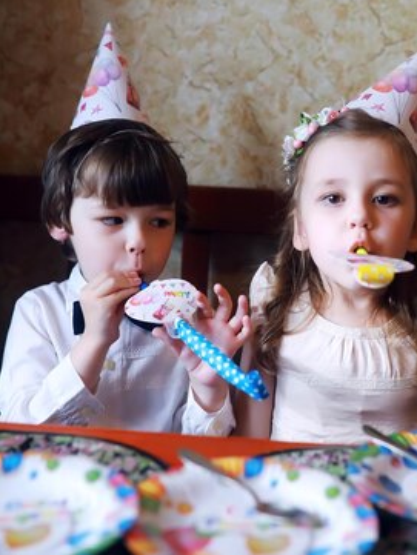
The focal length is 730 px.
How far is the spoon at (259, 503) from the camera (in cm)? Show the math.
Edges: (179, 454), (319, 527)
Real size across the line of sight ≈ 13.3 cm
Size in the image = sqrt((319 - 179)^2 + (527 - 454)^2) = 158 px
Depth = focal length * real size / size in the image = 730 * 13.3 / 158 = 61.4 cm
